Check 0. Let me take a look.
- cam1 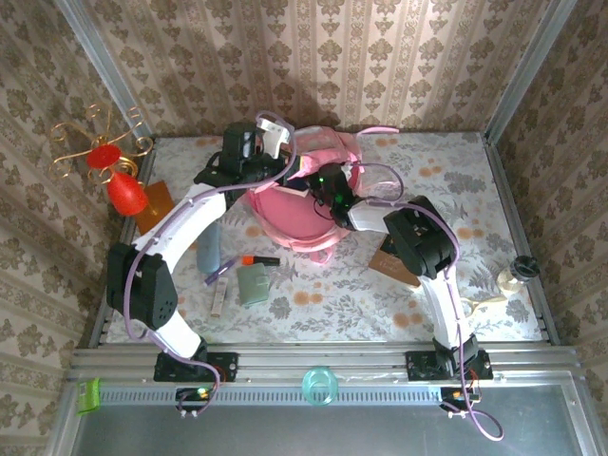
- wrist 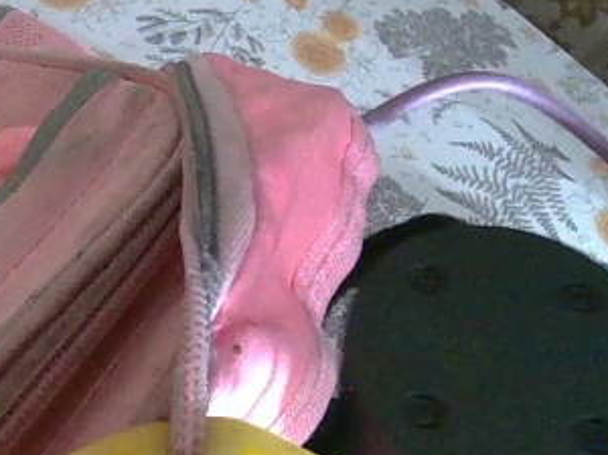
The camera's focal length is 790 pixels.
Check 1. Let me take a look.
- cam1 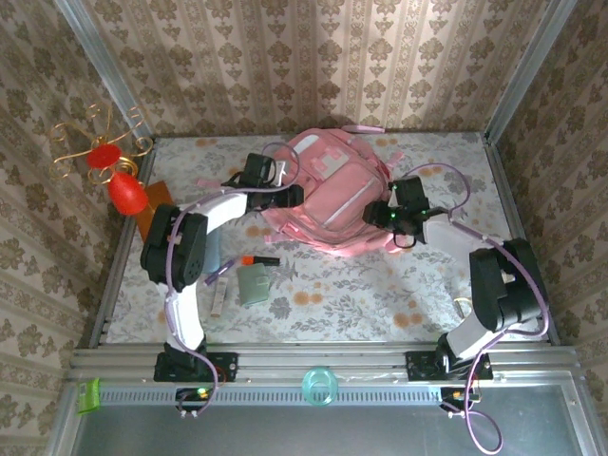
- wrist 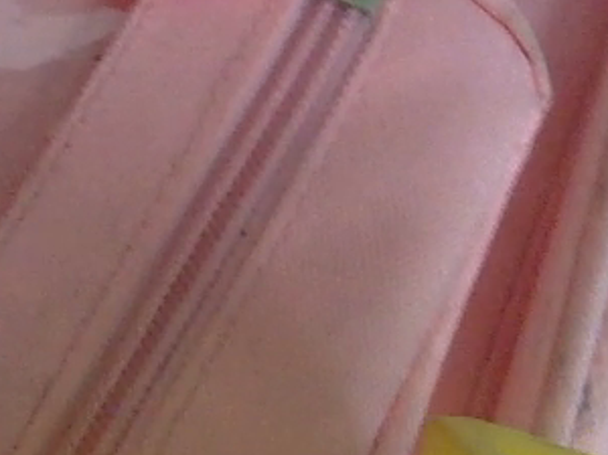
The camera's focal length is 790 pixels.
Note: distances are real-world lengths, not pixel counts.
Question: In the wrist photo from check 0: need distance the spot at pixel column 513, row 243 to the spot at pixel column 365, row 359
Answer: About 3.9 cm.

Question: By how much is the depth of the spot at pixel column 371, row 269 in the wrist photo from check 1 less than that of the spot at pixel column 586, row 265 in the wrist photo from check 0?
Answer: 5.1 cm.

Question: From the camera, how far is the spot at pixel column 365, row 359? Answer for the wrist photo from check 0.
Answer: About 14.6 cm.

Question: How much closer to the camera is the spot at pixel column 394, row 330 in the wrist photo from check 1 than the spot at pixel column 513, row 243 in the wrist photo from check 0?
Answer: 5.3 cm.

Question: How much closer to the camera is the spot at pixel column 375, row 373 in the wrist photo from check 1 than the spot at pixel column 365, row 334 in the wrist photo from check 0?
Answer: 4.0 cm.

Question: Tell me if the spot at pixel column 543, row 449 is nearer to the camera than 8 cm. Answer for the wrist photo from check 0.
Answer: No.

